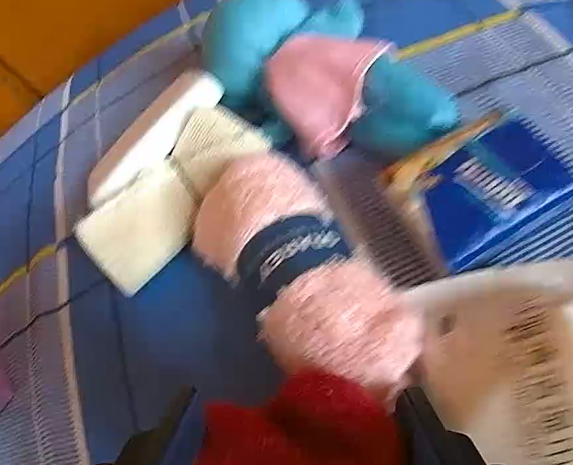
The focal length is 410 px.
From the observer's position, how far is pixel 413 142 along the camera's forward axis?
0.173 meters

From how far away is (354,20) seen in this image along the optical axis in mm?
188

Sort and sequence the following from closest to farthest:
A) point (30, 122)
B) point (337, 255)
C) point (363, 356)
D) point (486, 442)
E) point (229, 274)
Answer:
point (486, 442), point (363, 356), point (337, 255), point (229, 274), point (30, 122)

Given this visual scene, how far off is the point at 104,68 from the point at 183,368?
297 millimetres

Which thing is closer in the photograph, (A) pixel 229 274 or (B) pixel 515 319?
(B) pixel 515 319

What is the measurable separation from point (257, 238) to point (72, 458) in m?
0.159

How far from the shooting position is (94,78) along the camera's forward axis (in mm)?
335

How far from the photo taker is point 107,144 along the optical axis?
27.6 cm

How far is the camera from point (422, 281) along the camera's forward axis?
0.524ft

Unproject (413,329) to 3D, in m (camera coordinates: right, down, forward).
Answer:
(0.040, 0.030, 0.121)

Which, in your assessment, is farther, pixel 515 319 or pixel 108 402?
pixel 108 402

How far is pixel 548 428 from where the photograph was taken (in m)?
0.084

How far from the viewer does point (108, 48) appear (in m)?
0.356

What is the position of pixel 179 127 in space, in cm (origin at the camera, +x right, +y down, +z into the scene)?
(-5.7, -5.7, 21.1)

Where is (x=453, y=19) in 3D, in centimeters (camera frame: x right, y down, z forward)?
(10.5, -14.2, 22.4)

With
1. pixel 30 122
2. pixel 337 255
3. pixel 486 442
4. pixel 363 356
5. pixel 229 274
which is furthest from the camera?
pixel 30 122

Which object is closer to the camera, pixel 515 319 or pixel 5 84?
pixel 515 319

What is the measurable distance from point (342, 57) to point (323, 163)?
0.055 metres

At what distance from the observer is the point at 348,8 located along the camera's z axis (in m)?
0.187

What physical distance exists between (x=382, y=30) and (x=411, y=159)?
4.99 inches

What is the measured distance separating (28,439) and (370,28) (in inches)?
13.19

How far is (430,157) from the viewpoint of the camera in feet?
0.514

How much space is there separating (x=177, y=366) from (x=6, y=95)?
0.394 m
